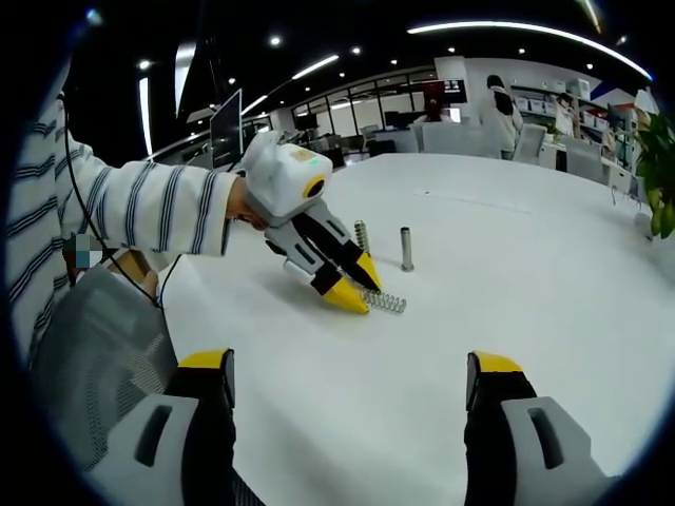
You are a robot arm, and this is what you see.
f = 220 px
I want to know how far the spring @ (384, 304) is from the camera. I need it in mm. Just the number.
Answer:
240
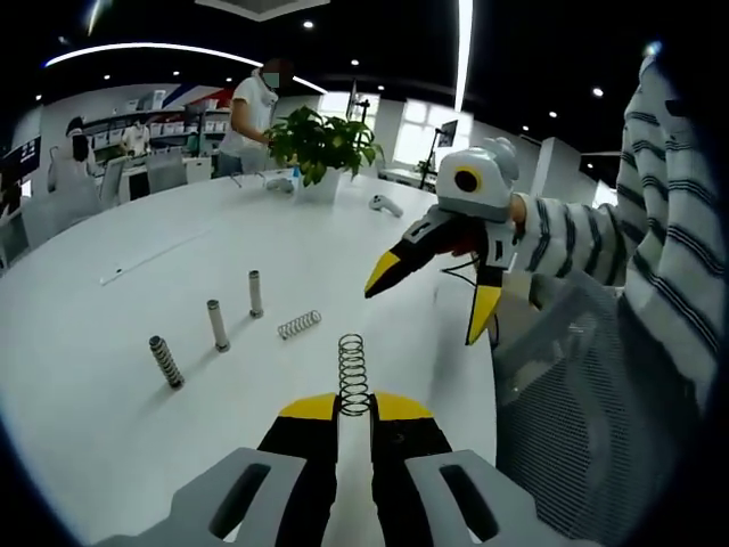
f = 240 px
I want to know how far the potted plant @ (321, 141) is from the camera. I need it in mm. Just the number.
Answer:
640
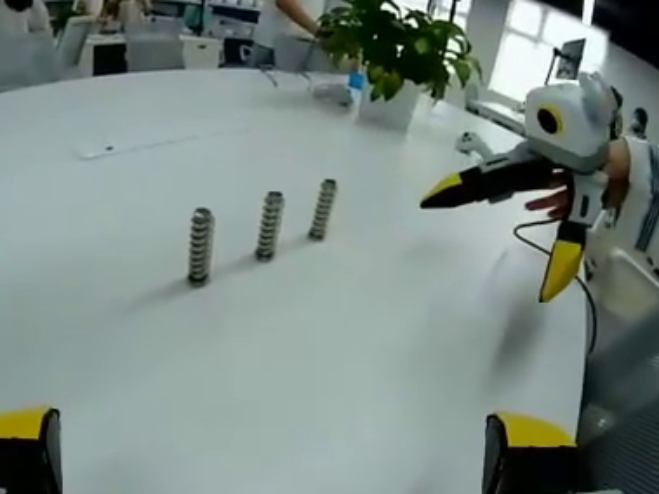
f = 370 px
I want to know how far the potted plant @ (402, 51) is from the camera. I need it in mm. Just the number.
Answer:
736
